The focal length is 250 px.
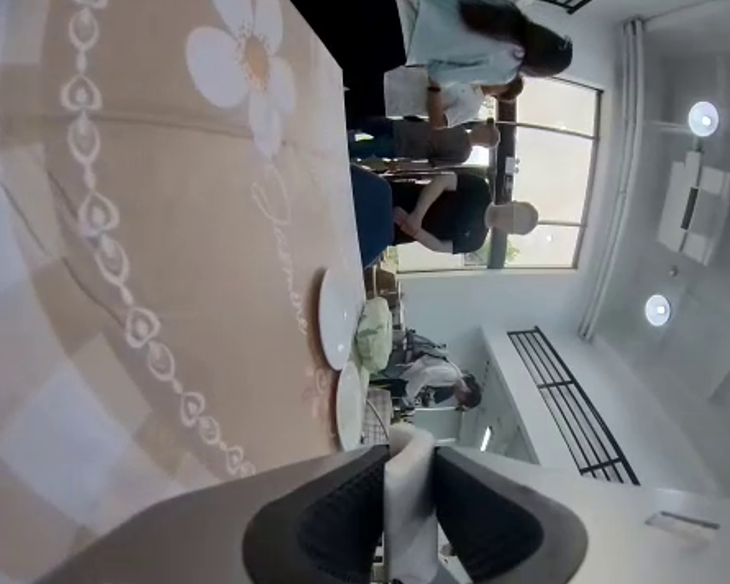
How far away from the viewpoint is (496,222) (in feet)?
4.041

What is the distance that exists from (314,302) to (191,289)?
180 millimetres

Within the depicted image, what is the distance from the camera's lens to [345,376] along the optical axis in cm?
36.7

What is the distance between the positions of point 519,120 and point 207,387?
4648 millimetres

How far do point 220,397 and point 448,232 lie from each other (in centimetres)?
133.8

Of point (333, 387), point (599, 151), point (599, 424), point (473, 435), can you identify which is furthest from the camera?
point (473, 435)

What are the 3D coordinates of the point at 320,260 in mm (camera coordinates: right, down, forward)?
(-58, -42, 332)

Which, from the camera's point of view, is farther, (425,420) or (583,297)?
(425,420)

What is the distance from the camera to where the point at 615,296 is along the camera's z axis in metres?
3.192

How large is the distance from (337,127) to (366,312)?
0.377m

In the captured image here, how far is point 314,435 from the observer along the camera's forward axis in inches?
9.69

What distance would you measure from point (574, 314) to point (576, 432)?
269.3 cm

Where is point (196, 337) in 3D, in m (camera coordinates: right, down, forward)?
(-0.091, 0.021, 0.123)

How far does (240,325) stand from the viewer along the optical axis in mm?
163

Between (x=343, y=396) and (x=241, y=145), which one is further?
(x=343, y=396)

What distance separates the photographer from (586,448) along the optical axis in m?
2.111

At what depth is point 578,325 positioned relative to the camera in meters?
4.114

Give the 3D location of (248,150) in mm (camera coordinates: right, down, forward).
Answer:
(-90, -107, 177)

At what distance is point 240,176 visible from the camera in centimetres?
16.9

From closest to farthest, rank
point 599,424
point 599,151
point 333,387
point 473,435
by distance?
point 333,387
point 599,424
point 599,151
point 473,435

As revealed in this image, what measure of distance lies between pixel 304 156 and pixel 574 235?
5.277 metres

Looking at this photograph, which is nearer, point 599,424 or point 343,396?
point 343,396

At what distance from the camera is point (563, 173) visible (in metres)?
3.225
